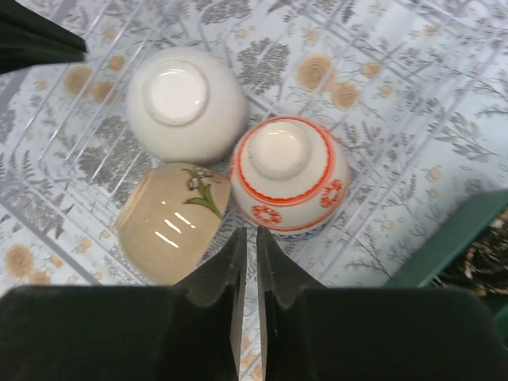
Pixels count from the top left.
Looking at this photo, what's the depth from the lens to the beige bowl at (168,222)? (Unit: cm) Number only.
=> 23.7
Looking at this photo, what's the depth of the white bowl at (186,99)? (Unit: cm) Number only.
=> 25.8
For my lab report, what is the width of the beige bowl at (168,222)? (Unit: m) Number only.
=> 0.076
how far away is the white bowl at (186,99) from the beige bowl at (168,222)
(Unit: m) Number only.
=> 0.102
